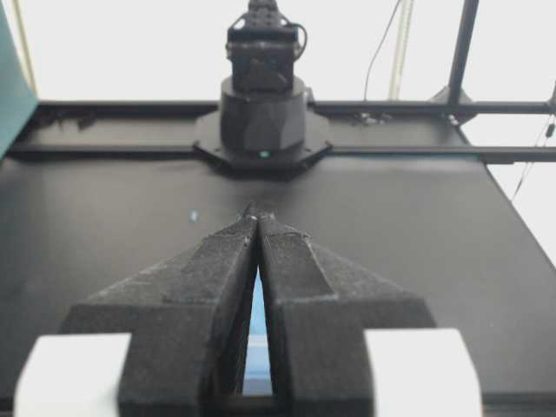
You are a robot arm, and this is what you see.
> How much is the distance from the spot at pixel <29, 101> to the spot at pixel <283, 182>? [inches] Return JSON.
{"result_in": 18.4}
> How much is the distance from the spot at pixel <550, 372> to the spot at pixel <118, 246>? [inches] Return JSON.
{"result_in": 18.0}
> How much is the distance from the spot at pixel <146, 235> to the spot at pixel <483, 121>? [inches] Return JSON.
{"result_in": 27.1}
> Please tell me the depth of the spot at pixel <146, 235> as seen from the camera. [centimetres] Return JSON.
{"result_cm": 65.6}
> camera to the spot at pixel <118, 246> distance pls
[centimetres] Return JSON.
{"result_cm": 63.6}
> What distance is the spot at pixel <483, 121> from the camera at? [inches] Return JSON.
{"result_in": 40.5}
